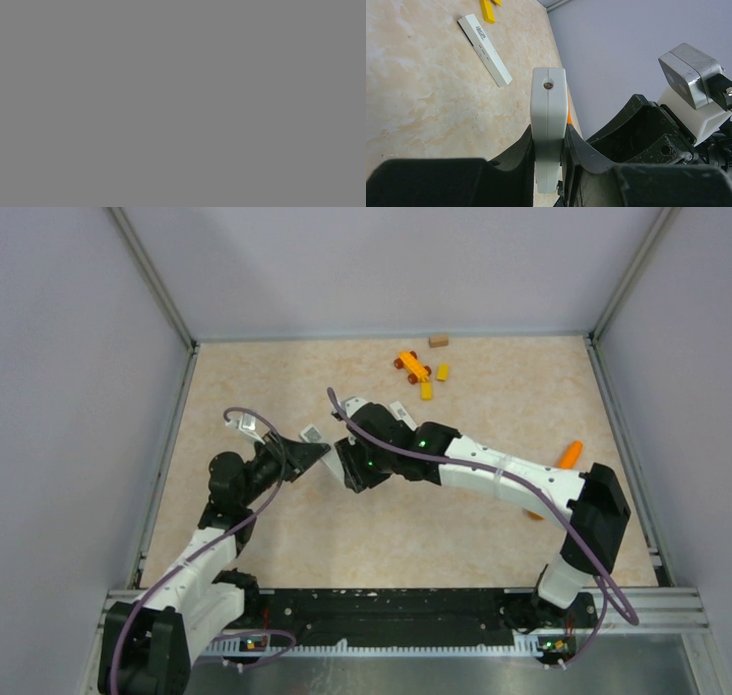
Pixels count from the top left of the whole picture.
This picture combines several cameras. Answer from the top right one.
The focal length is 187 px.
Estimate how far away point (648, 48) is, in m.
0.764
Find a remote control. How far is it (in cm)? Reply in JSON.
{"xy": [548, 104], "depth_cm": 9.6}
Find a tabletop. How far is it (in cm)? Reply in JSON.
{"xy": [418, 99], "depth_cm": 25.1}
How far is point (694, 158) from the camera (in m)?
0.143
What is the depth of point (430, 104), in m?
0.265
